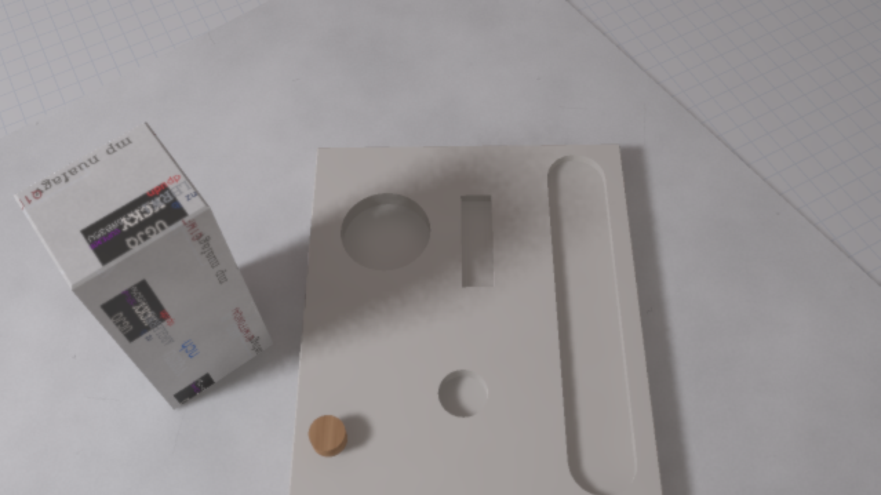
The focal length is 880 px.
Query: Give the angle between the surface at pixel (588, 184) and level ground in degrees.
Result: 0°
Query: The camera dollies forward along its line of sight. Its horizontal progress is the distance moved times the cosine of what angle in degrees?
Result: 61°
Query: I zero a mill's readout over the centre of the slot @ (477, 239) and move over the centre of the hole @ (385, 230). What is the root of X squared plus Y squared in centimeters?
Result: 3 centimeters
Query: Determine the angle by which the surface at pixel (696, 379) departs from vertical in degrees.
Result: 90°
